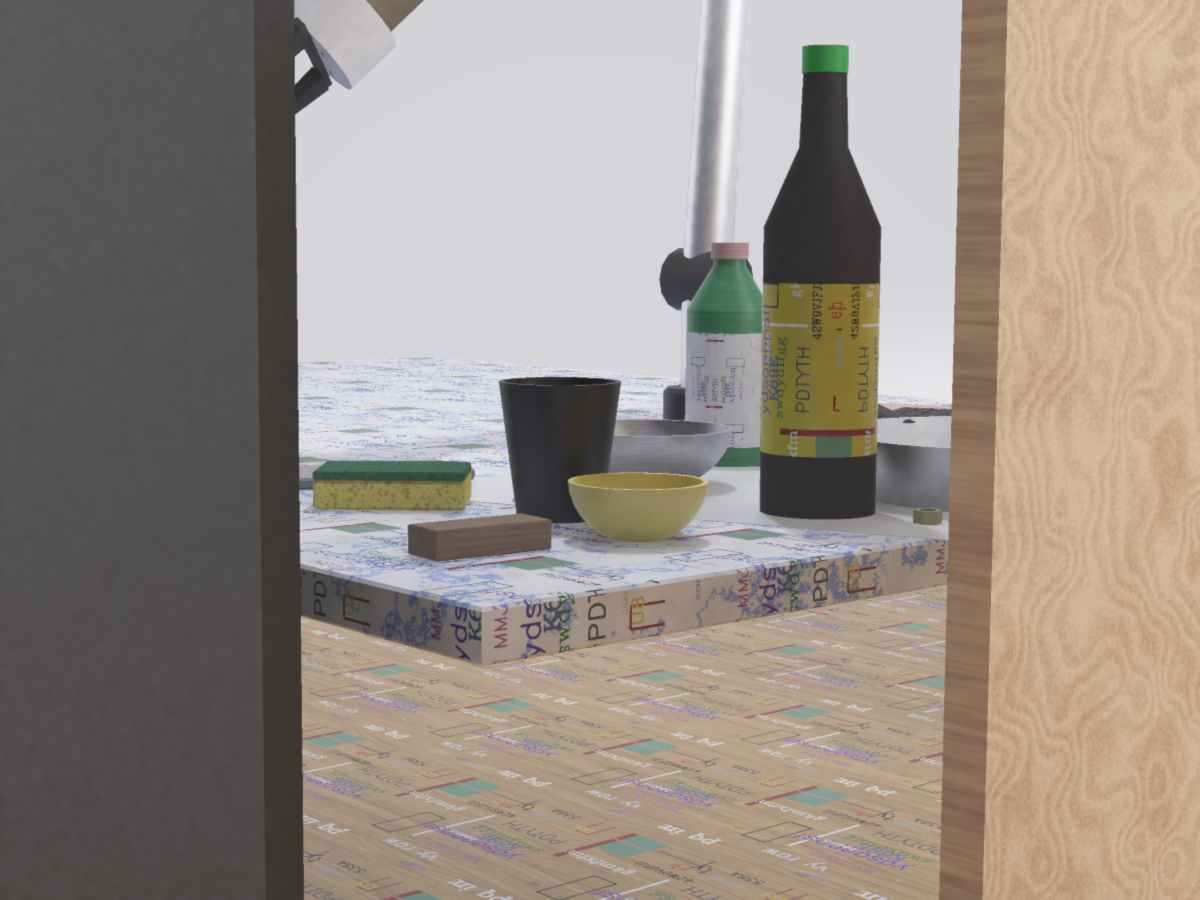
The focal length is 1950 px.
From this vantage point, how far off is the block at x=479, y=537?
Roughly 1.09 m.

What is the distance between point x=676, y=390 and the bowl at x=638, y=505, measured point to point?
Roughly 0.75 m.

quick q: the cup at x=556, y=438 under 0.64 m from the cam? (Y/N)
N.

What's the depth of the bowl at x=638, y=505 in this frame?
Roughly 1.13 m.

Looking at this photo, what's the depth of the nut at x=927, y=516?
Roughly 1.22 m.

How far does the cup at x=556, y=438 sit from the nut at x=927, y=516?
Roughly 0.24 m.

